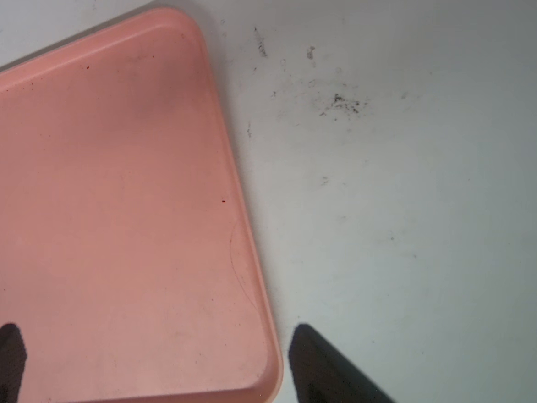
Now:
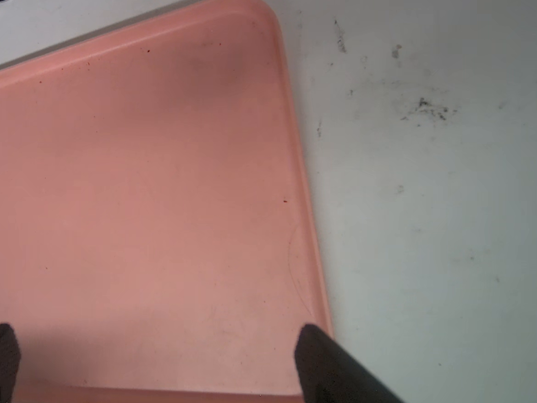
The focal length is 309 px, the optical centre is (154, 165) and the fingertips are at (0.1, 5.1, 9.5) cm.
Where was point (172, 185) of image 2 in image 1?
[119, 196]
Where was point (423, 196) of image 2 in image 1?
[345, 185]
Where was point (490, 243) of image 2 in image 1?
[405, 224]
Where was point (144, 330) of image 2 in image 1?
[103, 341]
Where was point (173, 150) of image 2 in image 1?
[118, 161]
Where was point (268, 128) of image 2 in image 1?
[203, 133]
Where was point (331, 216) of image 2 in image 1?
[265, 212]
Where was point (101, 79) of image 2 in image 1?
[45, 97]
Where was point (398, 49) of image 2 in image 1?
[312, 51]
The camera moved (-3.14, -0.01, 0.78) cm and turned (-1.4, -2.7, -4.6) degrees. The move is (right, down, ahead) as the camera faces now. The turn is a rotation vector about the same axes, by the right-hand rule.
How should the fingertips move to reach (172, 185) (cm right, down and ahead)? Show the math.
Same point in image 1: (119, 196)
Lens distortion: small
Without the rotation = (119, 196) rotated by (1.4, 2.7, 4.6) degrees = (132, 186)
Shift in x = 132 - 172 = -40 px
Pixels from centre = 132 - 154 = -22 px
Depth = (focal length * move right - pixels from centre * move ahead) / shift = (309 * (-3.14) - (-22) * 0.78) / (-40) = (-970.26 - (-17.16)) / (-40) = -953.1 / (-40) = 23.8 cm
Right of the camera = (x - centre x) * depth / focal length = (172 - 154) * 23.8 / 309 = 1.4 cm
Down from the camera = (y - centre y) * depth / focal length = (185 - 165) * 23.8 / 309 = 1.5 cm
Offset = (right, down, depth) - fingertips = (1.4, 1.5, 23.8) - (0.1, 5.1, 9.5) = (1.3, -3.6, 14.3) cm
Between the fingers? no
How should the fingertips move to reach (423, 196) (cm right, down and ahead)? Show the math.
Same point in image 1: (345, 185)
Lens distortion: small
Without the rotation = (345, 185) rotated by (1.4, 2.7, 4.6) degrees = (363, 194)
Shift in x = 363 - 423 = -60 px
Pixels from centre = 363 - 154 = 209 px
Depth = (focal length * move right - pixels from centre * move ahead) / shift = (309 * (-3.14) - 209 * 0.78) / (-60) = (-970.26 - 163.02) / (-60) = -1133.28 / (-60) = 18.9 cm
Right of the camera = (x - centre x) * depth / focal length = (423 - 154) * 18.9 / 309 = 16.5 cm
Down from the camera = (y - centre y) * depth / focal length = (196 - 165) * 18.9 / 309 = 1.9 cm
Offset = (right, down, depth) - fingertips = (16.5, 1.9, 18.9) - (0.1, 5.1, 9.5) = (16.4, -3.2, 9.4) cm
Between the fingers? no
